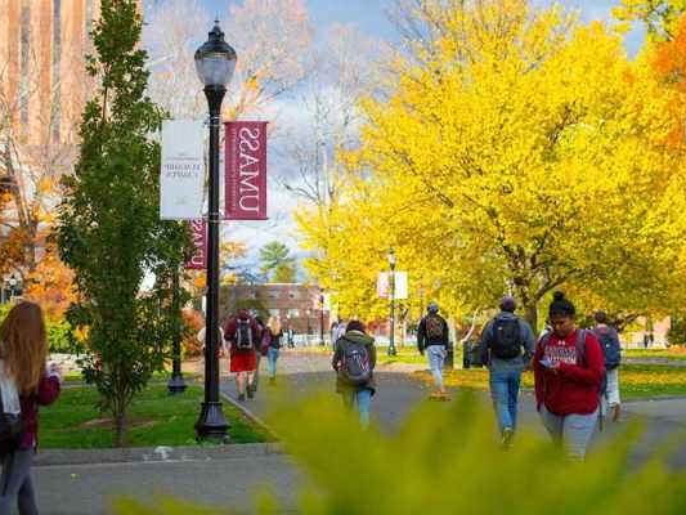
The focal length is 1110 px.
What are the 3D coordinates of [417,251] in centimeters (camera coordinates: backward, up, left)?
(-2936, 15, -198)

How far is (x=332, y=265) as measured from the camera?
4397cm

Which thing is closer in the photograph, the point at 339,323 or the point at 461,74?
the point at 461,74

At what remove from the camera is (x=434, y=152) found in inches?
1106

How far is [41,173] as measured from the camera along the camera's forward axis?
37.3 m

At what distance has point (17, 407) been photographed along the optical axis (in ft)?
23.6

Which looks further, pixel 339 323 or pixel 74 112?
pixel 339 323

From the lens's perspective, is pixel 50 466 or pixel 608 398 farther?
pixel 608 398

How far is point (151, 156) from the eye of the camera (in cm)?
1528

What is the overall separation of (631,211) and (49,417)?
621 inches

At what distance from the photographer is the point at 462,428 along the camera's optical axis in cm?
94

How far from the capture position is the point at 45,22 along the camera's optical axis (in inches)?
1637

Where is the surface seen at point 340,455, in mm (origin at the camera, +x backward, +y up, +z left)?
(-828, -148, 2)

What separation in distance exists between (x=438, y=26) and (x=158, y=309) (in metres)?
19.6

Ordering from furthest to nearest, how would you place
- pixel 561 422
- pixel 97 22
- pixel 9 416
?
pixel 97 22
pixel 561 422
pixel 9 416

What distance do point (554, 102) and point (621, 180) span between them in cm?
277

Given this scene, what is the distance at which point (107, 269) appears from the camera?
14218mm

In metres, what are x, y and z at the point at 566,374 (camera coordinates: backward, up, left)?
(-8.87, -0.94, -1.80)

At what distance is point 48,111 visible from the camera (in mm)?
38541

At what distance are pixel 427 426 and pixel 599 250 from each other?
26764 millimetres

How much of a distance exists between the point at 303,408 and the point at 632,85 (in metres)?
30.0

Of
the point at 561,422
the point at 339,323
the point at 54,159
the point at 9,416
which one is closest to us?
the point at 9,416

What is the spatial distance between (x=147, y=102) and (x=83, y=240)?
2223mm
